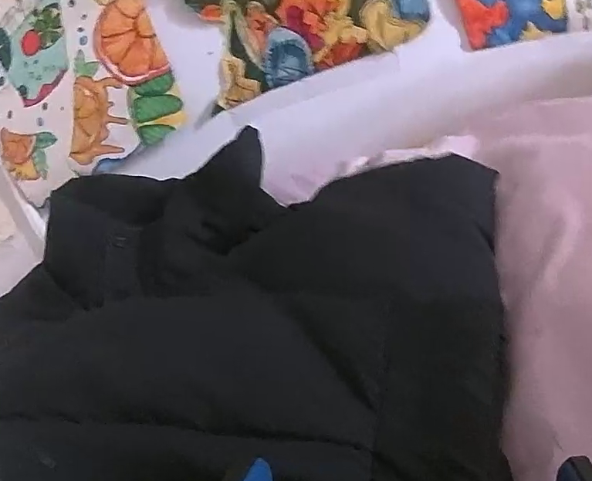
Point [326, 256] and point [372, 33] differ in depth, and the closer of them is point [326, 256].
Of point [268, 269] and point [159, 17], the more distant from the viewpoint is point [159, 17].
The direct distance between point [498, 95] and point [159, 17] works out to 347 mm.
The depth of point [170, 210] is 382 mm.
The Euclidean distance from point [326, 256] to point [170, 210] measures 197 mm.
In camera coordinates, point [239, 418] has a depth of 166 mm.
The distance between the lens and point [498, 95] is 419 mm.
In the real scene, point [372, 33] and point [239, 418] are separated by 373 mm, point to point.
